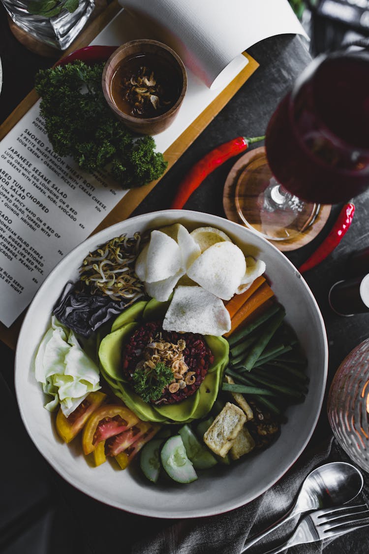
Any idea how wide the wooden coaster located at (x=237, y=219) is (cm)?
9.1 centimetres
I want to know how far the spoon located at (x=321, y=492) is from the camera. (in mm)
539 millimetres
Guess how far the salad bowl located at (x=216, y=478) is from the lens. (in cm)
52.5 centimetres
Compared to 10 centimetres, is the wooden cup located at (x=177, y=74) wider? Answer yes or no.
No
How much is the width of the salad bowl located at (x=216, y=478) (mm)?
244 millimetres
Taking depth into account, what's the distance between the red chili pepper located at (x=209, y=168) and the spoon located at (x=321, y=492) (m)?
0.288 metres
